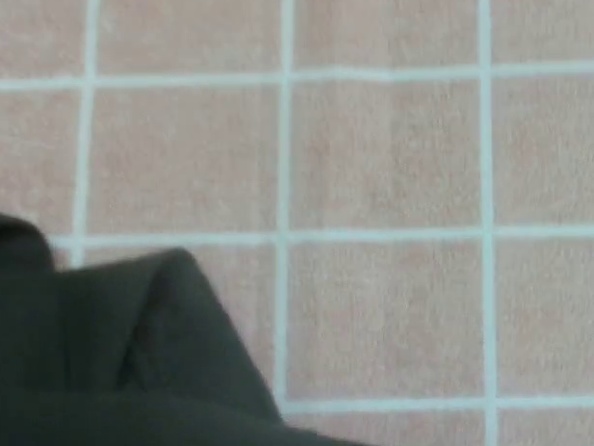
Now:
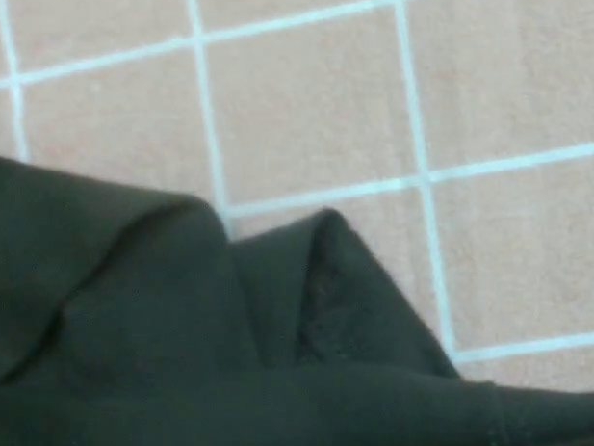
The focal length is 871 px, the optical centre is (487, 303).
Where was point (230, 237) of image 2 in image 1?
[73, 263]
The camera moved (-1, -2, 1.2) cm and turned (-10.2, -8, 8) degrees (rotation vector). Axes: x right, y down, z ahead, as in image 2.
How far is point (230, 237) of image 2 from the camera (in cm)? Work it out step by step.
Same point in image 1: (73, 263)
Lens distortion: small
Corrected for the turn = (73, 263) rotated by (10.2, 8, -8) degrees = (196, 160)
Parallax in y = 160 - 237 = -77 px
Pixels from centre = 160 - 303 = -143 px
Depth = (focal length * move down - pixels from centre * move ahead) / parallax = (871 * (-2) - (-143) * 1.2) / (-77) = (-1742 - (-171.6)) / (-77) = -1570.4 / (-77) = 20.4 cm
